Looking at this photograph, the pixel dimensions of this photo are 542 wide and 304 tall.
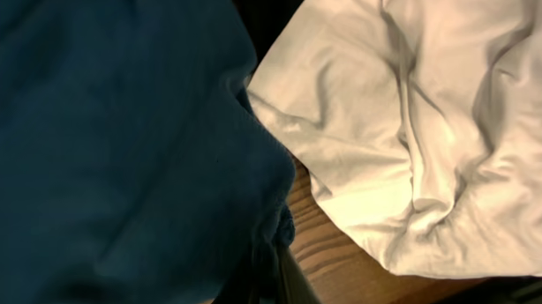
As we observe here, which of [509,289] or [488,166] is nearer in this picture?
[488,166]

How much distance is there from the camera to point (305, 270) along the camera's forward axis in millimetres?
272

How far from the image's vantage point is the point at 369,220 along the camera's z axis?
0.773 ft

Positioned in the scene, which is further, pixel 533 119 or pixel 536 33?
pixel 533 119

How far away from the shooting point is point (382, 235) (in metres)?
0.237

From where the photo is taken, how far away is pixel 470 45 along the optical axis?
0.185 meters

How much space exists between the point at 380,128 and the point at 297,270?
0.164 metres

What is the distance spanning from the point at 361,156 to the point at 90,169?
19.2cm

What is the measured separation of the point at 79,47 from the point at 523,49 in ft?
0.929

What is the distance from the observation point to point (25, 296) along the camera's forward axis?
206 mm

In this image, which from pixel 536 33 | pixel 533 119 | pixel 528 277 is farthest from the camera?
pixel 528 277

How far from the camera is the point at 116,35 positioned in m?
0.179

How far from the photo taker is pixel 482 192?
7.79 inches

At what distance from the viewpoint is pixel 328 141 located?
219 mm

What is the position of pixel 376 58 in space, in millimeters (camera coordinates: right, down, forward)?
(75, -66, 202)

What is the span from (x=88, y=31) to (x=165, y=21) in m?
0.049

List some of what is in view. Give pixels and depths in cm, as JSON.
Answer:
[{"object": "dark blue fabric", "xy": [116, 144], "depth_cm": 18.9}]

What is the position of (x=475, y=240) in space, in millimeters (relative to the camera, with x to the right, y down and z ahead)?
(147, 63, 203)
